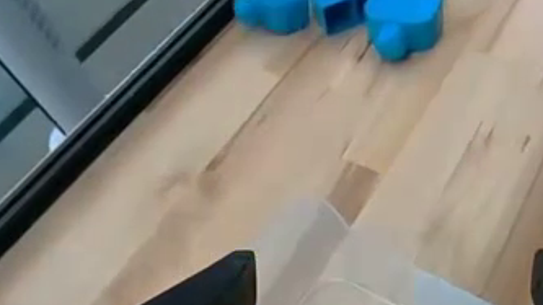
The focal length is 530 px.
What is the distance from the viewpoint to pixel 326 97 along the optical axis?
0.445m

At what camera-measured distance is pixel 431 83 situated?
0.425m

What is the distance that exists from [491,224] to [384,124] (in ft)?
0.388

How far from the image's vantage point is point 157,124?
0.473m

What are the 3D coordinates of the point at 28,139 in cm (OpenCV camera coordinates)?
(-77.6, -3.8, 183.2)

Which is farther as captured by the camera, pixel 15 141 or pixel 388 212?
pixel 15 141

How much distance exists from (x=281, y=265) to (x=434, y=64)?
0.705 ft

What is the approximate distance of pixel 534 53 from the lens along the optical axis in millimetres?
419

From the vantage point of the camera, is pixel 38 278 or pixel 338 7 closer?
pixel 38 278

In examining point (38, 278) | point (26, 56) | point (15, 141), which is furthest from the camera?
point (15, 141)

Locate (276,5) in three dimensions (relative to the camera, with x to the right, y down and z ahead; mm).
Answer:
(6, -131, 486)

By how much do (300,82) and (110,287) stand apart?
0.732 feet

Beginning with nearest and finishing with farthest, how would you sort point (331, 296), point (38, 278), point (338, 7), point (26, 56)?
1. point (331, 296)
2. point (38, 278)
3. point (338, 7)
4. point (26, 56)

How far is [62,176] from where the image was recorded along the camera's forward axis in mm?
448

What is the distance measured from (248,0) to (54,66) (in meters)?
1.138

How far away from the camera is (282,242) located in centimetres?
36.9

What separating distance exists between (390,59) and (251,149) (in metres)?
0.141

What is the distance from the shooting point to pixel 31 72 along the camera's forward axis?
4.821 ft

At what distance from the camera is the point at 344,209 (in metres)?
0.373

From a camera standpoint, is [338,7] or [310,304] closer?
[310,304]

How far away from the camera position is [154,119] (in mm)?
477

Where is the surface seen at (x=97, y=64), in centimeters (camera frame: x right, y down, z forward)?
(-59.7, -30.3, 195.8)

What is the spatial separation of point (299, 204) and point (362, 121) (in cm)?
8.8
